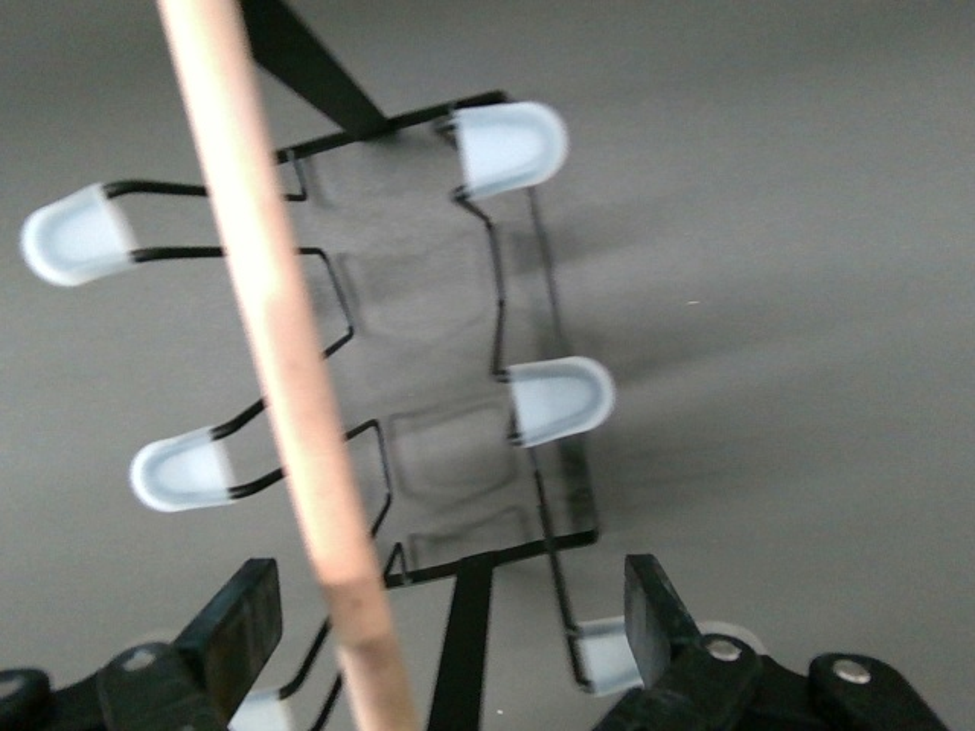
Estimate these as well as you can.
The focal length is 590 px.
fingertip aim correction toward the rod seen at (282,366):
Left: 33 millimeters; up: 67 millimeters.
